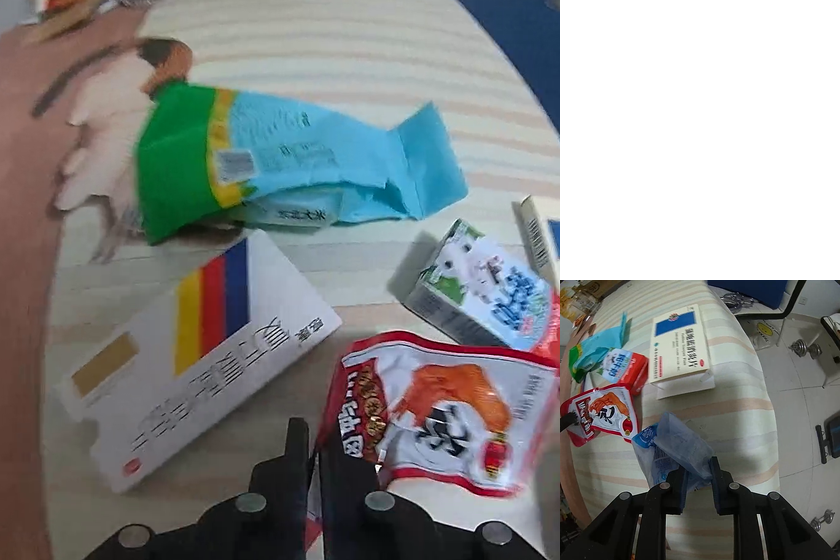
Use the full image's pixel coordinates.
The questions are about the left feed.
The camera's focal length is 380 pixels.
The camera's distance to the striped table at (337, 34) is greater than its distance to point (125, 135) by 2.0 inches.
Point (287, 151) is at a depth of 8.0 inches.
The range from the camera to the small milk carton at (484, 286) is 7.0 inches.
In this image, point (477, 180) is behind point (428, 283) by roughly 2.5 inches.
